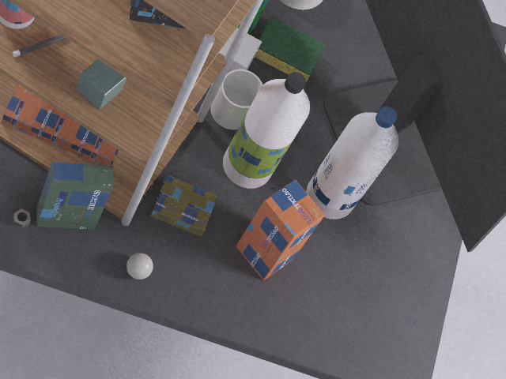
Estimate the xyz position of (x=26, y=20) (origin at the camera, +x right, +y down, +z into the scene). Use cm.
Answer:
(-35.1, -26.3, 267.3)

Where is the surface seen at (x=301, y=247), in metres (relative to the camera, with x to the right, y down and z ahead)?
(0.080, 0.096, 2.834)

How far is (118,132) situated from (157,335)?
0.850 meters

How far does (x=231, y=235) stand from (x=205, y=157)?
147mm

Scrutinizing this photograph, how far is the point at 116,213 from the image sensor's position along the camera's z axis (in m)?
2.831

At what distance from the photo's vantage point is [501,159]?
8.653 ft

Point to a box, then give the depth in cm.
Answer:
(183, 205), 284.7 cm

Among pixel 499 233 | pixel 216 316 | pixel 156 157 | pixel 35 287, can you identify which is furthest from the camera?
pixel 499 233

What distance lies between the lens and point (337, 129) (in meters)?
2.998

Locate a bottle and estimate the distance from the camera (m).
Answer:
[354, 163], 2.748 m

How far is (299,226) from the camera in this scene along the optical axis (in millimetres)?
2696

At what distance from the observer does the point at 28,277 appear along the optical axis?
277.6cm

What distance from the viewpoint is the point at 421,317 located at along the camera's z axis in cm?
289.9

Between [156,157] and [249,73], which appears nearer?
[156,157]

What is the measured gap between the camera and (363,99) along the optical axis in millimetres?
3035

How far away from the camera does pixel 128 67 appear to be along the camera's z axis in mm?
2474

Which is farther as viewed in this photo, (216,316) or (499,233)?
(499,233)

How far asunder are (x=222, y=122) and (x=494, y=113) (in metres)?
0.526

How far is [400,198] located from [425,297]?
0.181 meters
